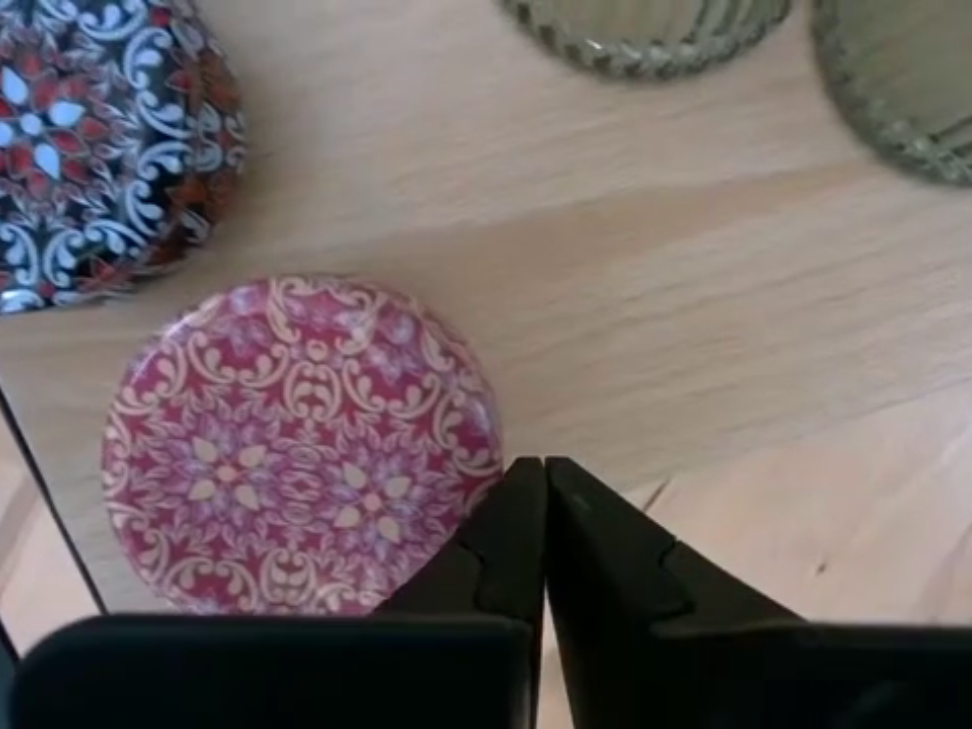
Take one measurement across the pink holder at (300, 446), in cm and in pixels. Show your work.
Actual size ~ 6.0 cm
Opposite edges: (104, 440), (501, 449)
Size in pixels = sqrt((501 - 104)**2 + (449 - 440)**2) = 397 px
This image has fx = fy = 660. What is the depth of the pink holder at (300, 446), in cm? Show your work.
Distance from the camera = focal length * actual size / size in pixels = 660 * 6.0 / 397 = 10.0 cm
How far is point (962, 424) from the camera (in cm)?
29.4
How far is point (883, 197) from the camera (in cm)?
13.4
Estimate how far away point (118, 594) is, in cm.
14.2
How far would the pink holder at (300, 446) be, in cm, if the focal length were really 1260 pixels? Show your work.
Distance from the camera = focal length * actual size / size in pixels = 1260 * 6.0 / 397 = 19.0 cm
